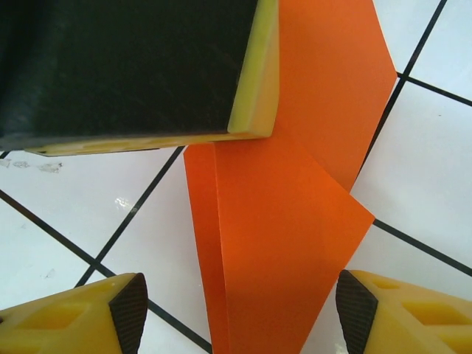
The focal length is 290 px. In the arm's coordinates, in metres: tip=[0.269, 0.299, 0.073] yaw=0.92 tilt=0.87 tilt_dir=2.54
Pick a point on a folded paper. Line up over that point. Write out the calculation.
Folded paper: at (287, 243)
Where the gripper would land: (243, 288)
Gap right in the picture ≈ 0.016 m
Gap up in the picture ≈ 0.014 m
Picture right, in the arm's axes = (cos(yaw), sin(yaw)) = (cos(0.92), sin(0.92)) = (0.606, 0.796)
Picture up, in the arm's axes = (-sin(yaw), cos(yaw)) = (-0.796, 0.606)
Move = gap right × picture right + gap up × picture up = 0.016 × (0.606, 0.796) + 0.014 × (-0.796, 0.606) = (-0.001, 0.021) m
New position = tip + move = (0.269, 0.299) + (-0.001, 0.021) = (0.268, 0.320) m
Length of the move = √((-0.001)² + 0.021²) = 0.021 m
Lined up before moving (within 0.02 m)? 0.021 ≥ 0.02, so no
